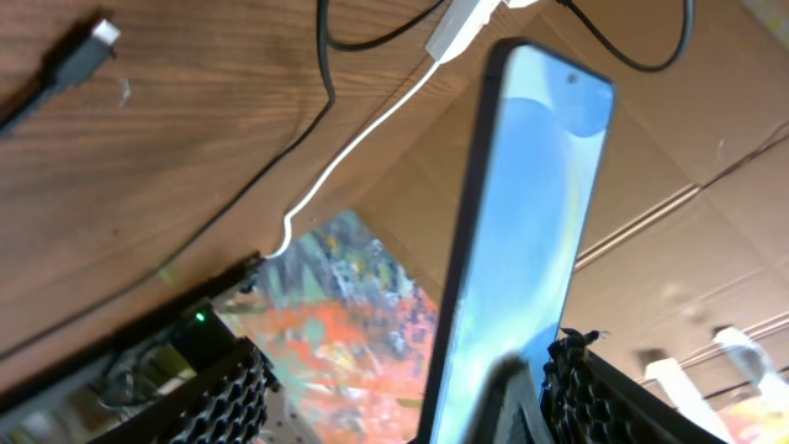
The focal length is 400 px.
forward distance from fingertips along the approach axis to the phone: 2 inches
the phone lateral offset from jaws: 2 inches to the right
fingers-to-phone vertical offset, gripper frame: 2 inches up
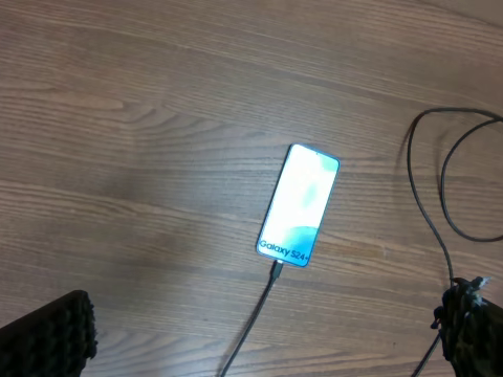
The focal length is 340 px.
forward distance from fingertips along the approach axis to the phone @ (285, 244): 12 inches
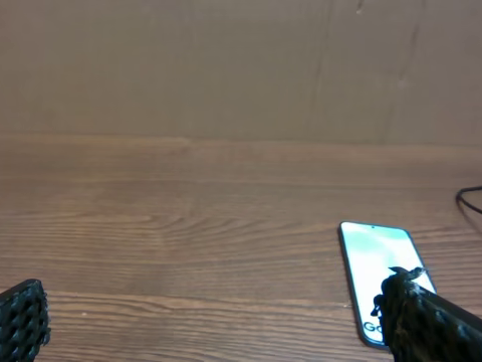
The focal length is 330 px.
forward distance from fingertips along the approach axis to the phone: 8 inches
